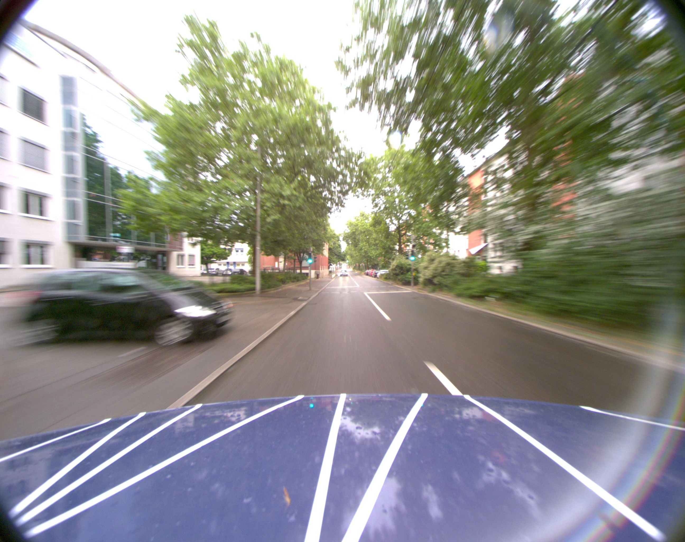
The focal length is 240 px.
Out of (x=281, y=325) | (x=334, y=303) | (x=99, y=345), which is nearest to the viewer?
(x=99, y=345)

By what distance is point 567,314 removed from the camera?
5317 millimetres

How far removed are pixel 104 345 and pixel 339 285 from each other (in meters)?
21.8

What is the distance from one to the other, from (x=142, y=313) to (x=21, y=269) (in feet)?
63.8

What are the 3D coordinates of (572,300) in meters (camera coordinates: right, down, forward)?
(5.12, 0.60, 5.40)

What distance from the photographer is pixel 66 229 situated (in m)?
17.5

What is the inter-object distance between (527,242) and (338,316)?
20.0 feet

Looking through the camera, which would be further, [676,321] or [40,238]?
[40,238]

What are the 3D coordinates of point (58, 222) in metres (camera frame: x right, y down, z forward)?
(-20.32, -3.66, 17.13)

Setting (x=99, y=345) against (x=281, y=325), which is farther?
(x=281, y=325)

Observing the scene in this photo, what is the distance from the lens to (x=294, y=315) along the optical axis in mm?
9273

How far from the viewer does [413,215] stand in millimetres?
25866

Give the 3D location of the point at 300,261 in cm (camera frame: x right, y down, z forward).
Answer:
(-657, -183, 3668)

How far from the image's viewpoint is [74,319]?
4.63m

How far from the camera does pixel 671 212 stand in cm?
433

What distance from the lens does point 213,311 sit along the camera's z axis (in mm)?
5567

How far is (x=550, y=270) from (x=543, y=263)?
8.5 inches

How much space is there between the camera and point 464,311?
357 inches

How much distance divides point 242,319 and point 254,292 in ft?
24.2

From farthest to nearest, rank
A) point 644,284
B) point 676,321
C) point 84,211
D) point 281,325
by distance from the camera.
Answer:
point 84,211
point 281,325
point 644,284
point 676,321

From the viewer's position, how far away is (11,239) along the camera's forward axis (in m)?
14.7

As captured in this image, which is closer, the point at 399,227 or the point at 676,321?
the point at 676,321

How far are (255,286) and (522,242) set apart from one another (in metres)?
13.9
